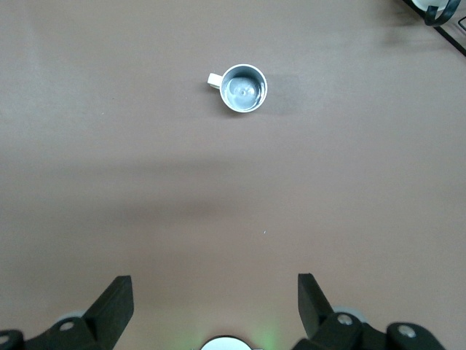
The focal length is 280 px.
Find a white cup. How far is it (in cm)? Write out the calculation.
Pixel: (242, 85)
Opposite edges: (228, 69), (258, 106)
Size in pixels = √((258 − 228)² + (106 − 69)²) = 48 px
Physical size ≈ 9.3 cm
Depth = focal length × physical size / size in pixels = 280 × 9.3 / 48 = 54.2 cm
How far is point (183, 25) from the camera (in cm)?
55.8
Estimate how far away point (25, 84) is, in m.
0.591
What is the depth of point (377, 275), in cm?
66.1
